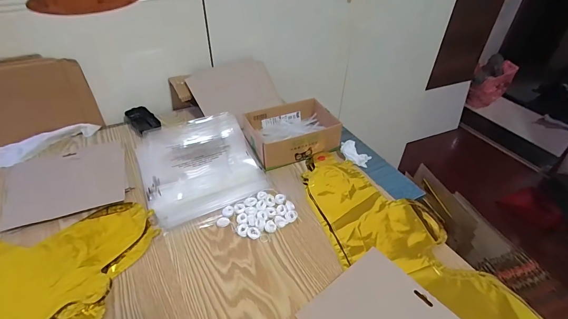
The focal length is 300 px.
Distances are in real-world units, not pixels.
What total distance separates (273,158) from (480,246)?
0.60 meters

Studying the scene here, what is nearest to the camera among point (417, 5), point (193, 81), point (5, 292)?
point (5, 292)

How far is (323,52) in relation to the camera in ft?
3.65

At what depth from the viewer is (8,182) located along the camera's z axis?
0.58m

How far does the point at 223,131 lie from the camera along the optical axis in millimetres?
699

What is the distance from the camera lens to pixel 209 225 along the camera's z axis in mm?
518

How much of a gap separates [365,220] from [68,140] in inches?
26.71

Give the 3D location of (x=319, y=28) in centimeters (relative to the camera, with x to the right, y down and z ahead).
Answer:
(12.4, -46.5, 107.0)

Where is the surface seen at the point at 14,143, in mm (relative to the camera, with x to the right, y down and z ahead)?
(-586, -34, 657)

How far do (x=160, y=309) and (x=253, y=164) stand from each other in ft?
1.00

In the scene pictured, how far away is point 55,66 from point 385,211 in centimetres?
73.3

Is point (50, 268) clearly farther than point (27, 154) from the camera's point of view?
No

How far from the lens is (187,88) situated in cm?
74.4

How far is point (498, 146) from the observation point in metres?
2.08

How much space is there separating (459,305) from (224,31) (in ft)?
3.21

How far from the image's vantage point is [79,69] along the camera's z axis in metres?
0.66

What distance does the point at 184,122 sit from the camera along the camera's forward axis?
736mm

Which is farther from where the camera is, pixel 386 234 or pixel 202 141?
pixel 202 141

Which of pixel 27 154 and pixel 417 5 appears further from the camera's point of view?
pixel 417 5

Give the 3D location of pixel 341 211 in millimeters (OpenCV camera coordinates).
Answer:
(102, 94, 540)

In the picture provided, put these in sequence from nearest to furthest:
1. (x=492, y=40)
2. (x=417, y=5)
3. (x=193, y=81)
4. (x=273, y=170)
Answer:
(x=273, y=170) < (x=193, y=81) < (x=417, y=5) < (x=492, y=40)

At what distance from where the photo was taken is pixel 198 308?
1.349 feet

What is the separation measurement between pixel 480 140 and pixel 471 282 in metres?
2.11
